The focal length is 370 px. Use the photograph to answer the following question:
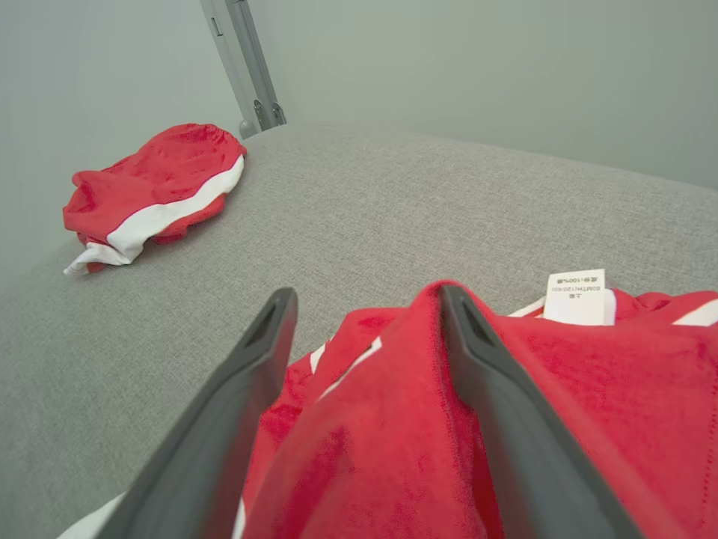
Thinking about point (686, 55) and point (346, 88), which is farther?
point (346, 88)

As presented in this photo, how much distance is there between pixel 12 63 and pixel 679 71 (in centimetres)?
94.4

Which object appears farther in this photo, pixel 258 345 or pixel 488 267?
pixel 488 267

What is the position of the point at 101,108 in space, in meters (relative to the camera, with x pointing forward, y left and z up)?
(0.646, 0.465, 0.291)

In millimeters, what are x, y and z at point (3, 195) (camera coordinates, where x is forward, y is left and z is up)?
(577, 584, 122)

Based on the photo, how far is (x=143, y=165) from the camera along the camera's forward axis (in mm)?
406

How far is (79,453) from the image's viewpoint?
0.689 feet

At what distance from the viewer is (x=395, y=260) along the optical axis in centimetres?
25.8

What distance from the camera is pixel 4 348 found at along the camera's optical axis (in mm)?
293

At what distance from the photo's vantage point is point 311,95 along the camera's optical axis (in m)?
0.882

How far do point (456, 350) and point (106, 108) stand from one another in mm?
806

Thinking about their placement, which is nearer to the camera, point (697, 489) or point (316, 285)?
point (697, 489)

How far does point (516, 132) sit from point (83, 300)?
65.5cm

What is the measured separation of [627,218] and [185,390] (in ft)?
1.028

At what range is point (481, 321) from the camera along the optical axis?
9.3 centimetres

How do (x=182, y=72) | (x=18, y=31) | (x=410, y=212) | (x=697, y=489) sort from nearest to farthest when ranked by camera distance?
1. (x=697, y=489)
2. (x=410, y=212)
3. (x=18, y=31)
4. (x=182, y=72)

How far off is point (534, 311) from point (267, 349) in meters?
0.163

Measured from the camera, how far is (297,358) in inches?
8.50

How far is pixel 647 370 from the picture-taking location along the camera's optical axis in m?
0.147

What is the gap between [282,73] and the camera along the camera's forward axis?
89.8 cm

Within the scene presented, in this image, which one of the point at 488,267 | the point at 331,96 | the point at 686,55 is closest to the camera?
the point at 488,267

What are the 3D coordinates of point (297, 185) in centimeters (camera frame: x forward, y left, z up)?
(36.4, 6.0, 8.3)

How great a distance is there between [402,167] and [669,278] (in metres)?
0.229
